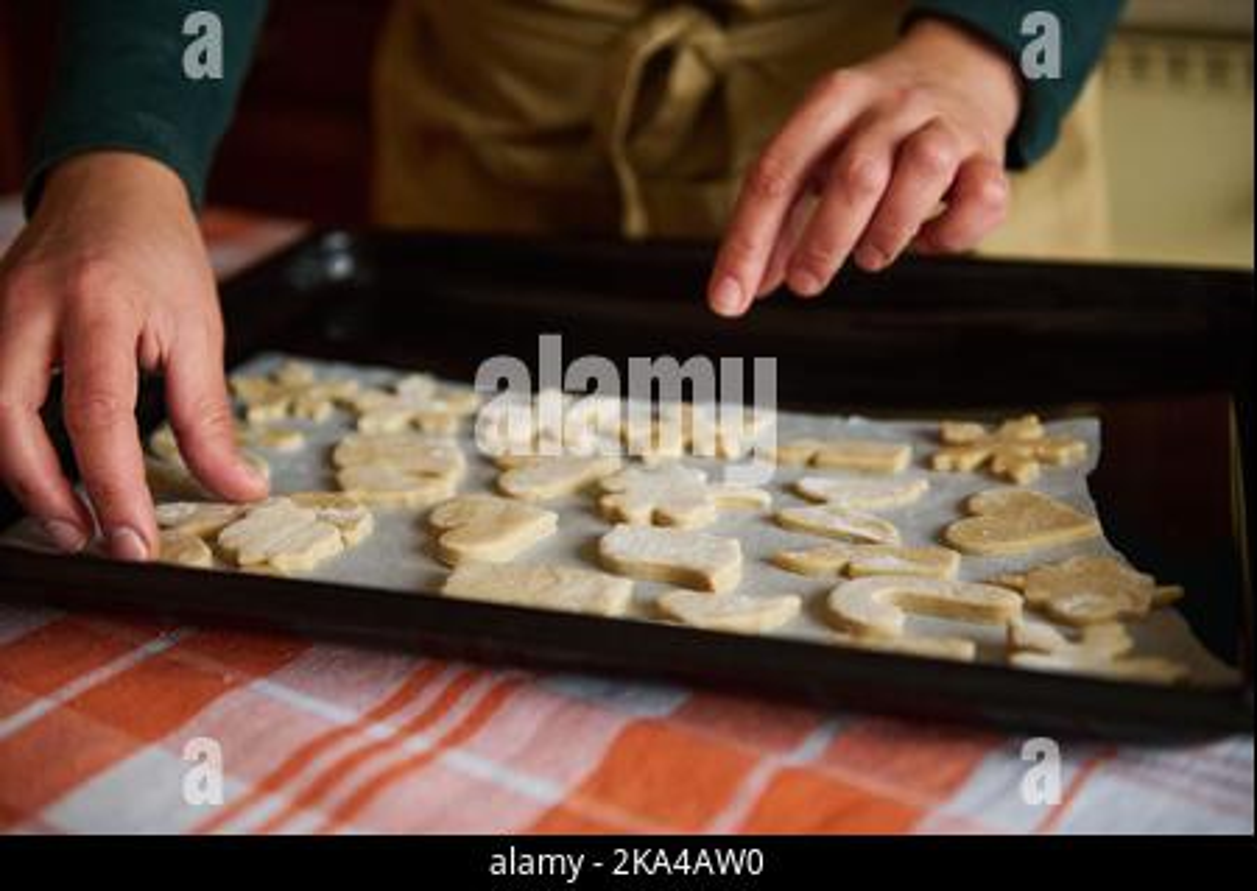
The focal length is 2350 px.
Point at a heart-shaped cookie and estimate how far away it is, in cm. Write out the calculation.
Pixel: (1018, 523)
Opposite edges: (948, 526), (1099, 520)
Size in pixels = sqrt((1099 - 948)^2 + (526 - 520)^2) = 151 px
Real size: about 5.1 cm
Distance from the camera = focal length * real size / size in pixels = 2350 * 5.1 / 151 = 79.4 cm
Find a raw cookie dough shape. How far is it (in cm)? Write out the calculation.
Pixel: (540, 587)
Opposite edges: (448, 579), (632, 593)
Size in pixels = sqrt((632 - 448)^2 + (593 - 579)^2) = 185 px
Real size: about 5.9 cm
Distance from the camera = focal length * real size / size in pixels = 2350 * 5.9 / 185 = 74.9 cm
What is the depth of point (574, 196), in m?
1.103
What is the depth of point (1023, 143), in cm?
90.8
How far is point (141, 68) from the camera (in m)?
0.881
